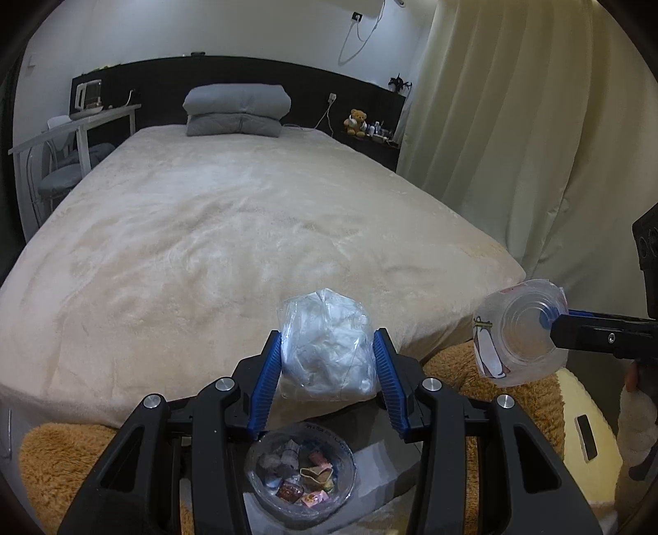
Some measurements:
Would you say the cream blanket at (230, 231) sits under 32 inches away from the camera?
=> yes
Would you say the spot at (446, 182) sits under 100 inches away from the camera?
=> yes
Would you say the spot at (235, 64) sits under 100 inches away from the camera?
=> yes
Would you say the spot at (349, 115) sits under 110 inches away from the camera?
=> yes
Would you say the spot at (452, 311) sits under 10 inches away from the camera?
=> no
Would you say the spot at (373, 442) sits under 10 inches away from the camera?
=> no
